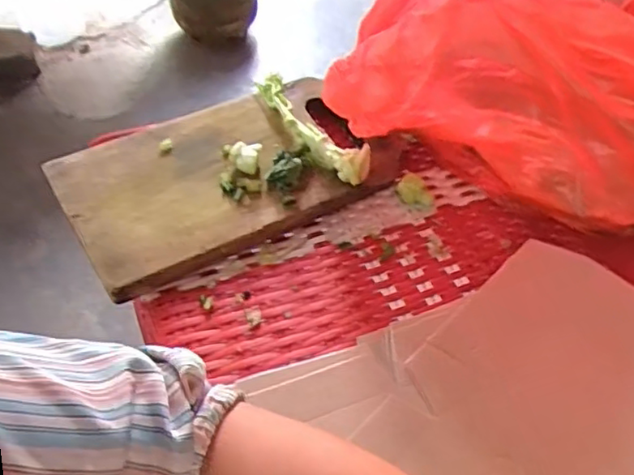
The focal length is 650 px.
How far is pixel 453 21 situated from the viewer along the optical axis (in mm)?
445

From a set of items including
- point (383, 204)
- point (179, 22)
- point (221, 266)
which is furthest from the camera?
point (179, 22)

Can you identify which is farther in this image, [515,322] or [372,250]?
[372,250]

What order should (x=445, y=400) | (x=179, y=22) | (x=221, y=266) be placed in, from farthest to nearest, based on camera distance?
(x=179, y=22) → (x=221, y=266) → (x=445, y=400)

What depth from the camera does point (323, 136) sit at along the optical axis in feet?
1.755

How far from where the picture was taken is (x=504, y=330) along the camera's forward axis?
0.454 meters

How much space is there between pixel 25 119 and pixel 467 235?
3.456 ft

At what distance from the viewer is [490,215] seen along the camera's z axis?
549 millimetres

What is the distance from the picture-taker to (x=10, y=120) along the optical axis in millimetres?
1275

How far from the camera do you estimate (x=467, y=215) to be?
54.6 centimetres

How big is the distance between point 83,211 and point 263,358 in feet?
0.586

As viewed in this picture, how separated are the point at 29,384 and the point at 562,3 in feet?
1.278

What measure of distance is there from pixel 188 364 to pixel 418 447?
0.181 m

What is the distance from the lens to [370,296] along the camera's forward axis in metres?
0.490

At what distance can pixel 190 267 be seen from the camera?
481 millimetres

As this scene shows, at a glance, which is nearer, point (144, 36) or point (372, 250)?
point (372, 250)

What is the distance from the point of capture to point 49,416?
0.257 metres

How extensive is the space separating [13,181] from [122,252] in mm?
976

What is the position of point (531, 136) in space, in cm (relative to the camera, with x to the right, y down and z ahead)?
(16.1, -7.6, 48.6)

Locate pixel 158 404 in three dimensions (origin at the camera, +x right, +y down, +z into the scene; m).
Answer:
(-0.070, 0.074, 0.288)

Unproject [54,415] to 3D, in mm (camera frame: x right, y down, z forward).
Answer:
(-104, 71, 258)

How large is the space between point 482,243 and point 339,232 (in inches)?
4.59

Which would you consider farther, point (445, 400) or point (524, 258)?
point (524, 258)
